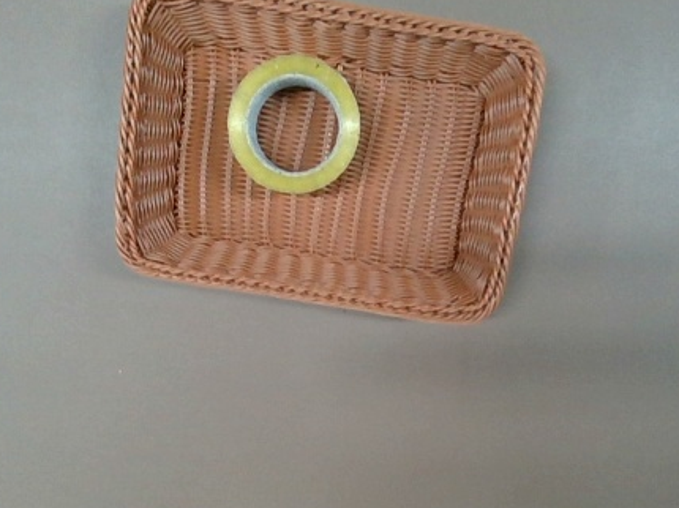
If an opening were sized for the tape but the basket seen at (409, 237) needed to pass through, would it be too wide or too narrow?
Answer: too narrow
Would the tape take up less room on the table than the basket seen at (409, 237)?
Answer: yes
